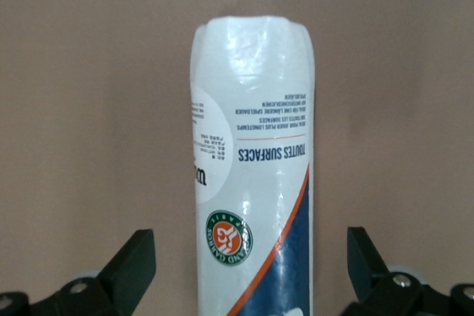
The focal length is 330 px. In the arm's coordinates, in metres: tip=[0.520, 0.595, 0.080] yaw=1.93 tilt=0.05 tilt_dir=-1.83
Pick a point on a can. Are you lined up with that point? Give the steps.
Can: pixel (253, 189)
Spot straight below the gripper: (251, 230)
Gap right in the image ≈ 0.001 m
Gap up in the image ≈ 0.021 m
Image right, in the arm's axes = (cos(yaw), sin(yaw)) = (cos(1.93), sin(1.93)) = (-0.352, 0.936)
Image up, in the arm's axes = (-sin(yaw), cos(yaw)) = (-0.936, -0.352)
Move = gap right × image right + gap up × image up = 0.001 × (-0.352, 0.936) + 0.021 × (-0.936, -0.352) = (-0.020, -0.006) m
Goal = tip + move = (0.520, 0.595) + (-0.020, -0.006) = (0.500, 0.589) m
Length of the move = √((-0.020)² + (-0.006)²) = 0.021 m
Lined up (within 0.02 m)? 0.021 ≥ 0.02, so no
